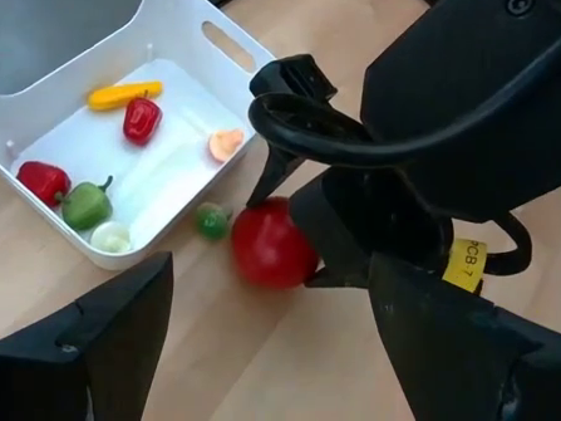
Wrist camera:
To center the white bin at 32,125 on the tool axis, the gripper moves 0.164 m left and 0.005 m up.
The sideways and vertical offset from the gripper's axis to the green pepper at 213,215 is 0.030 m left and 0.064 m down.
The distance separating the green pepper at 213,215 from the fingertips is 0.208 m.
